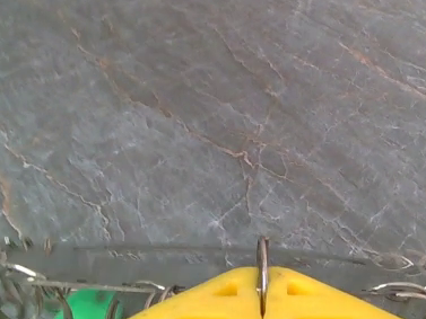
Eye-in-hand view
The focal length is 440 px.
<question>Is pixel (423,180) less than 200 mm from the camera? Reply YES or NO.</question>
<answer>NO</answer>
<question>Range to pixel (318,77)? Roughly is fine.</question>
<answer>Approximately 340 mm.</answer>
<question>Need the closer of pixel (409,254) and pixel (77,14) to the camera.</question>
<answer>Pixel (409,254) is closer to the camera.</answer>
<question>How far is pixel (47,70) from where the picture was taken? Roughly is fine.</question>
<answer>I'd estimate 309 mm.</answer>
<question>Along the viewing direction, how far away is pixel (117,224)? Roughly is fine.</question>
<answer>The depth is 237 mm.</answer>
